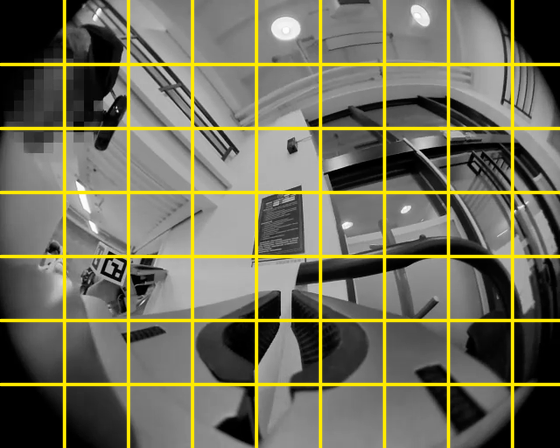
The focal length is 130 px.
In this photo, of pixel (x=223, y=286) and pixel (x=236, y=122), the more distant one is pixel (x=236, y=122).
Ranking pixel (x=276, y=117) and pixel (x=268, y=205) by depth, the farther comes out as pixel (x=276, y=117).
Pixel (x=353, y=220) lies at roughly 968 millimetres from the camera.
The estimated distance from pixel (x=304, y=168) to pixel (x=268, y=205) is 381 millimetres.
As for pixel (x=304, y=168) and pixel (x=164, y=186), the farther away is pixel (x=164, y=186).
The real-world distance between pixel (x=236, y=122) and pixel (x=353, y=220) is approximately 3151 millimetres.
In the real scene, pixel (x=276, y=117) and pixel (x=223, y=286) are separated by 3159 millimetres, point to point.
